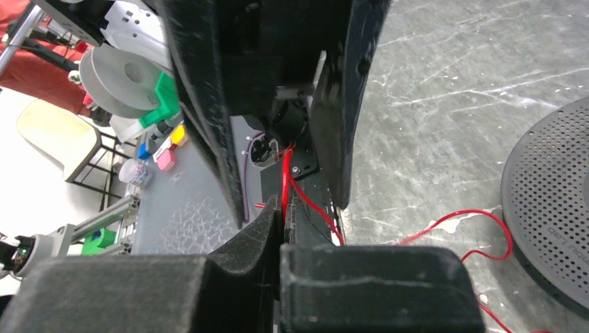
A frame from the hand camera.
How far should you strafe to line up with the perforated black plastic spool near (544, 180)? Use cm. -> right 21.8 cm
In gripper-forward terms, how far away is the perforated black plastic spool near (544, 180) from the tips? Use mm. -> about 76 mm
